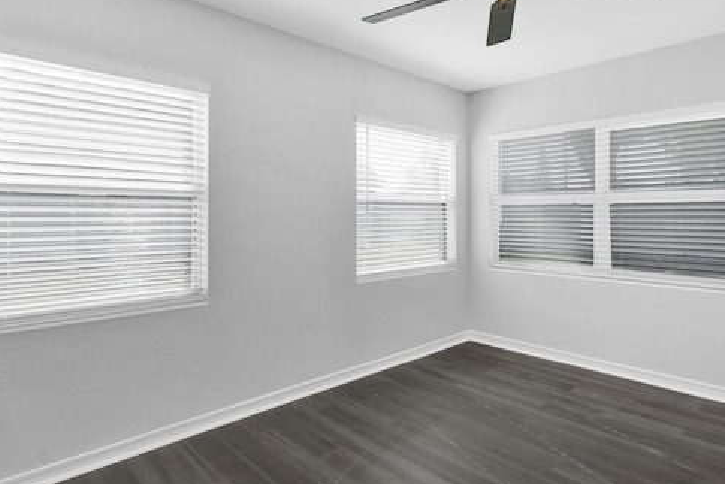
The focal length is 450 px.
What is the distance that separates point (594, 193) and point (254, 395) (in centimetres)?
341

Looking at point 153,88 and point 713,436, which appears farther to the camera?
point 713,436

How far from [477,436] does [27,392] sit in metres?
2.57

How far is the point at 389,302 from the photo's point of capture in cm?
421

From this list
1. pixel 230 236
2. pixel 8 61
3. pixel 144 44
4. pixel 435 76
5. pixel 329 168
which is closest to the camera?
pixel 8 61

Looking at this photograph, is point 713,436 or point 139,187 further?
point 713,436

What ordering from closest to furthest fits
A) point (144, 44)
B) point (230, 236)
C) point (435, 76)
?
point (144, 44) < point (230, 236) < point (435, 76)

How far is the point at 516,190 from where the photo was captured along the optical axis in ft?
15.8

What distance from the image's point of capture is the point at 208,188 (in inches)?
112

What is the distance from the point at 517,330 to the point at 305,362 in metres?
2.37

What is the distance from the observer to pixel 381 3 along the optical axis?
283 centimetres

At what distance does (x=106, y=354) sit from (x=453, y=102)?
4.02 metres

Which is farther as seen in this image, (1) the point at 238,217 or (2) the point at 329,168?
(2) the point at 329,168

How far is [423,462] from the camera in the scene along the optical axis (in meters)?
2.67

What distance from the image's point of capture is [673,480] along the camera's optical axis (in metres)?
2.59

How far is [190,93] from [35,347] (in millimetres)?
1685

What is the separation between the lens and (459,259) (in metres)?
5.03

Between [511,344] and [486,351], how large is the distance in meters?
0.30

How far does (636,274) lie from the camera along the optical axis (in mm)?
4060

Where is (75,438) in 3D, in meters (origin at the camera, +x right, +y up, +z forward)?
(-1.54, -1.05, 2.38)

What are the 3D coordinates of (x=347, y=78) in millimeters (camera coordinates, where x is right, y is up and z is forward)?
(-132, 1392, 3726)

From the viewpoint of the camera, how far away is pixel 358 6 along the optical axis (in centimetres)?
286

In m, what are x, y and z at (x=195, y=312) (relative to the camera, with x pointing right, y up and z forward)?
(-1.08, -0.45, 2.85)
